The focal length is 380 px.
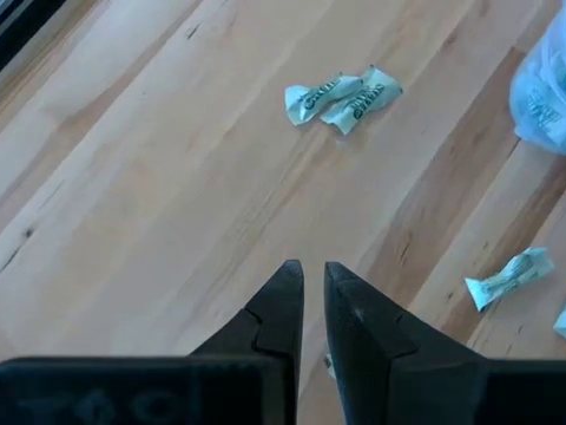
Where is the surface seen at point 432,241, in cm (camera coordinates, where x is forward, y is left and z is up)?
(26.7, -10.4, -2.0)

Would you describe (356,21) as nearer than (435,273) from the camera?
No

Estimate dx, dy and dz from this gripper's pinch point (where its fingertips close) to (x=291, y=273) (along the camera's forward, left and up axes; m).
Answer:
(-0.012, 0.008, 0.005)

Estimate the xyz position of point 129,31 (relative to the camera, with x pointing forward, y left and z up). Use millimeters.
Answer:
(311, 126, 148)

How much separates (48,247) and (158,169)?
0.10 metres

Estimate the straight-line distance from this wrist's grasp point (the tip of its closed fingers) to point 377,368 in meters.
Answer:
0.04

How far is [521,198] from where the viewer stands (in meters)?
0.27

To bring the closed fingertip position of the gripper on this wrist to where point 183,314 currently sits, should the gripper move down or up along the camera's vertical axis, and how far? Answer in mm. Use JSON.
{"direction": "down", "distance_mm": 51}

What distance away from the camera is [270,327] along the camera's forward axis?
0.07 meters

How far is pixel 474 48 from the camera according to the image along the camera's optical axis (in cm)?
29.5

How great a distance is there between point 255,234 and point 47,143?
178mm

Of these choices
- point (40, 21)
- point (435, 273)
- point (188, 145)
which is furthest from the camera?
point (40, 21)

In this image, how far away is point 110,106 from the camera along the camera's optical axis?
298 millimetres

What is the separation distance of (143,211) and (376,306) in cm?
23.7

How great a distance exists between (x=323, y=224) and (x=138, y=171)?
14.4 centimetres

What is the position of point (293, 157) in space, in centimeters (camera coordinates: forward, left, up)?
(28.4, -0.7, 4.1)

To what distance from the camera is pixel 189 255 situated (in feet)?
0.89

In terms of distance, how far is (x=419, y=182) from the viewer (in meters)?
0.28

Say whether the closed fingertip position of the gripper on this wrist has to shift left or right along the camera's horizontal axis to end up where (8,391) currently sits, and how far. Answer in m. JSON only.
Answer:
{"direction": "left", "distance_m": 0.036}

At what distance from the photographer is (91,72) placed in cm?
30.4

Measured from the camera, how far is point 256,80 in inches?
11.71

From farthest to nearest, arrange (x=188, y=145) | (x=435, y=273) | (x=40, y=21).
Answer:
(x=40, y=21), (x=188, y=145), (x=435, y=273)

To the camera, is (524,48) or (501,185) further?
(524,48)

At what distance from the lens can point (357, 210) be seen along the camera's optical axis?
0.27m

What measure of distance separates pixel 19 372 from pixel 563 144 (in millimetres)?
300

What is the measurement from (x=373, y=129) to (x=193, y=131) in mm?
135
